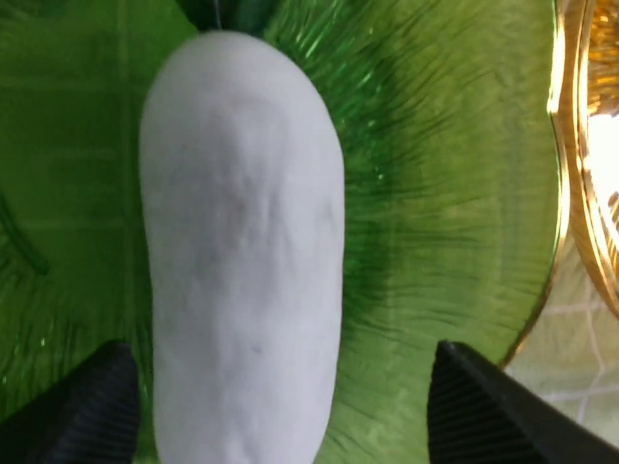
Operator: The spot at (244, 214) is how far from the camera?
a: 42.8cm
b: 20.3cm
c: 29.4cm
d: 13.9cm
Robot: d
Operator: Which sits closer to the camera, the spot at (475, 419) or the spot at (126, 296), in this frame?
a: the spot at (475, 419)
b: the spot at (126, 296)
Robot: a
Operator: Judge whether the spot at (596, 45) lies more than 20cm away from the camera.
a: Yes
b: No
Robot: a
Operator: Distance from the spot at (126, 296) to the spot at (596, 45)?
a: 12.0cm
b: 20.5cm
c: 7.0cm
Robot: b
Operator: please estimate depth for the spot at (201, 40)
a: 8.6cm
b: 15.2cm
Robot: b
Operator: Compute the depth of the spot at (322, 379) in camera coordinates.
a: 72.3cm
b: 34.3cm
c: 152.3cm
d: 16.3cm
Robot: d
